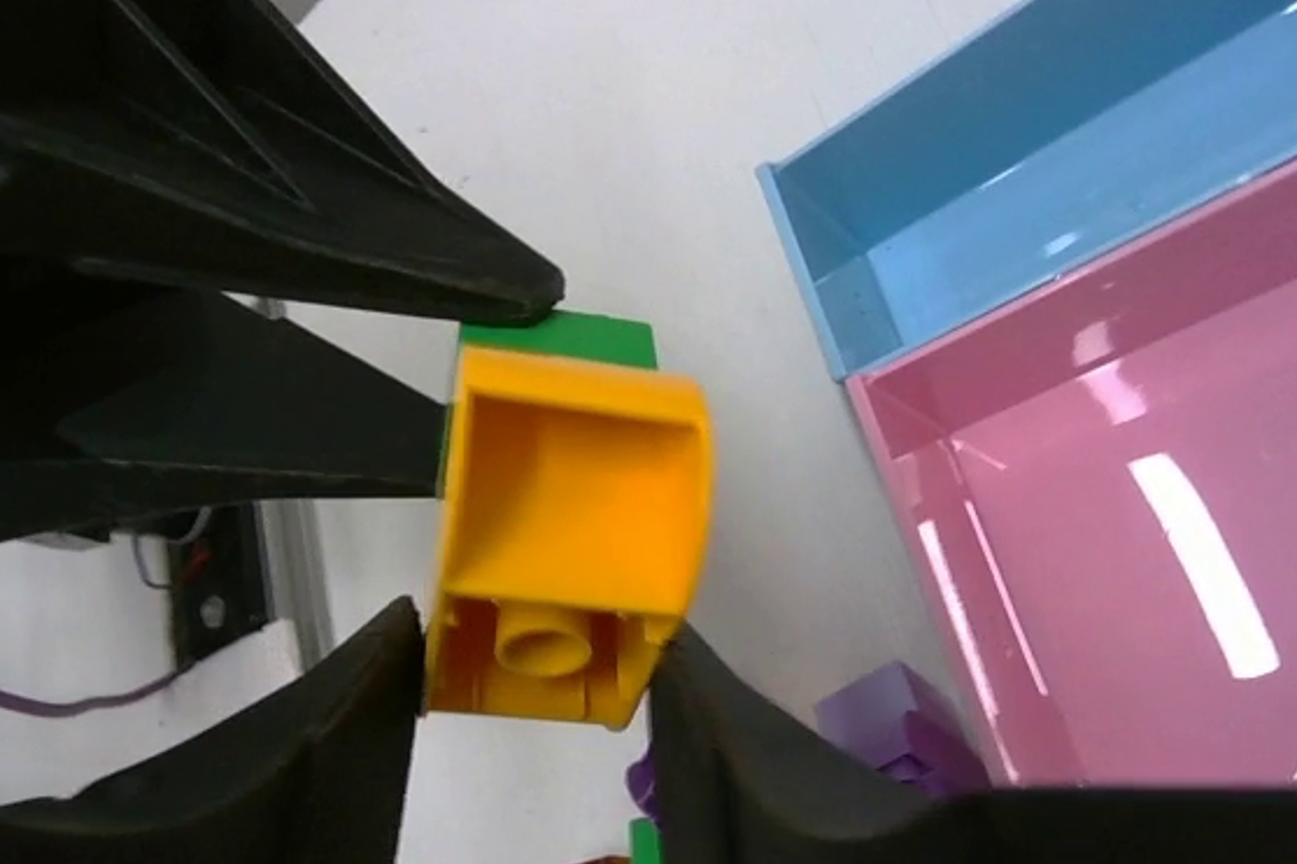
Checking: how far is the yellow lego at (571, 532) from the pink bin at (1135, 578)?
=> 22cm
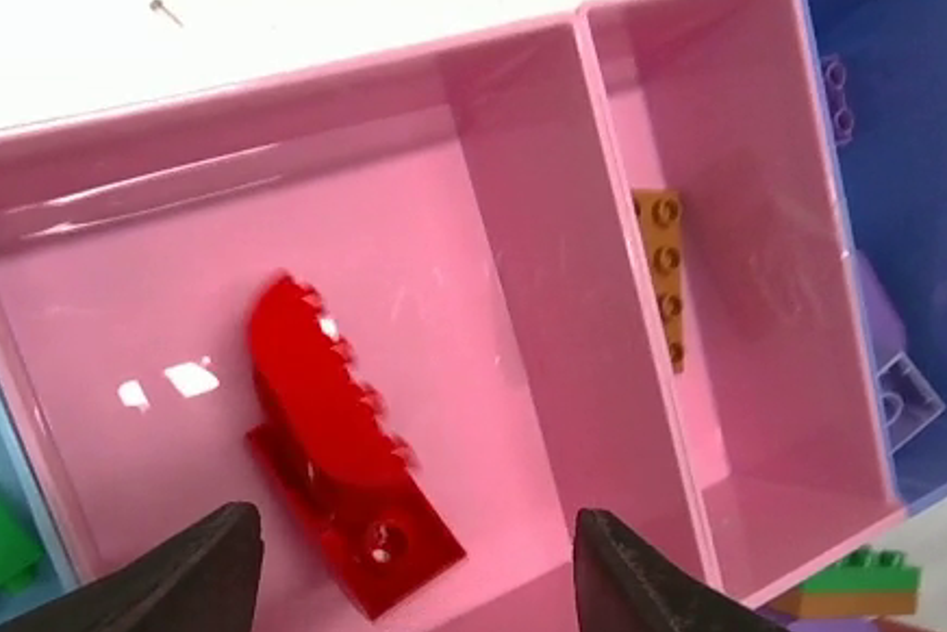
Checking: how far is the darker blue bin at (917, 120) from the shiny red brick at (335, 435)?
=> 23cm
